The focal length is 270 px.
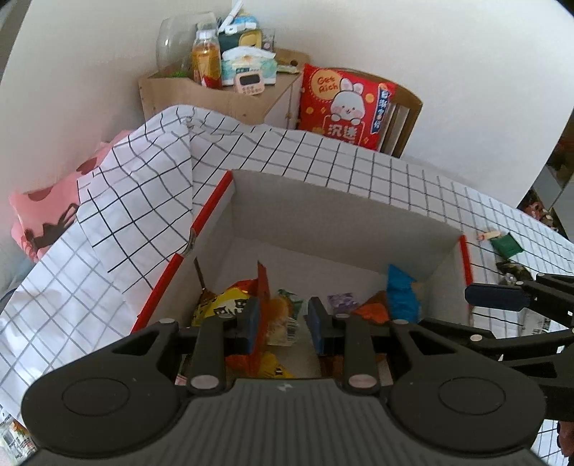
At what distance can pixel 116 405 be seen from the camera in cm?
4.5

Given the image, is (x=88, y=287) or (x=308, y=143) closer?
(x=88, y=287)

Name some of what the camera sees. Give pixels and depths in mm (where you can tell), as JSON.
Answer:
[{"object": "yellow packet", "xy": [225, 305], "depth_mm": 224}, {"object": "cardboard box", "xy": [323, 200], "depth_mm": 290}, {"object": "orange snack packet", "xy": [263, 286]}]

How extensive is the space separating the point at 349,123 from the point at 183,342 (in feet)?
3.284

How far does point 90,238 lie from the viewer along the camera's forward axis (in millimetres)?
310

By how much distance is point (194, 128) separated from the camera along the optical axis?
480 millimetres

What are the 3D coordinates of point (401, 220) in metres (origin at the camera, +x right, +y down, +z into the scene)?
(0.130, -0.021, 0.277)

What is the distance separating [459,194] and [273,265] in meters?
0.434

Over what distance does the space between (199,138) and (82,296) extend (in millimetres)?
341

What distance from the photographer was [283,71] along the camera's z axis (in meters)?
0.775

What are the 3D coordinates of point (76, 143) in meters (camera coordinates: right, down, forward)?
(-0.447, -0.206, 0.422)

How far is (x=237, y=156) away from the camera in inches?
18.95

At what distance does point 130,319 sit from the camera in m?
0.268

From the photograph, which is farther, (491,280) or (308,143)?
(308,143)

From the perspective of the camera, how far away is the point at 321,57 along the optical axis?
904 millimetres

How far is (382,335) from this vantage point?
0.088 m

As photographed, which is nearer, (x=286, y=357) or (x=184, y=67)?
(x=286, y=357)

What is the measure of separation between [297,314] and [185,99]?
0.545 metres
